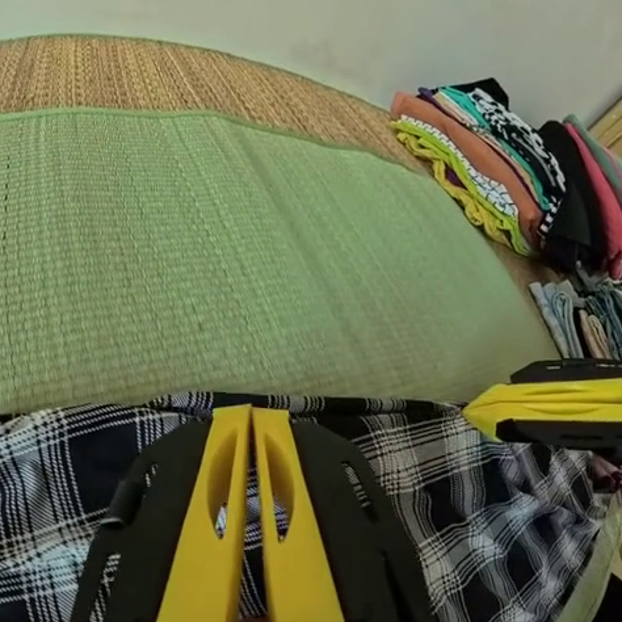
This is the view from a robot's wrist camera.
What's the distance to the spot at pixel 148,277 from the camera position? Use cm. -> 26.8 centimetres
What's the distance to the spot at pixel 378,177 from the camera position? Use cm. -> 59.5 centimetres
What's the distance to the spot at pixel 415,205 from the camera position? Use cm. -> 60.8 centimetres
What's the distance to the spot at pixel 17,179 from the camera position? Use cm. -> 26.7 centimetres
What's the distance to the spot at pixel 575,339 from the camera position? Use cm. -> 62.7 centimetres
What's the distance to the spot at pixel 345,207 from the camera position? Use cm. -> 47.5 centimetres
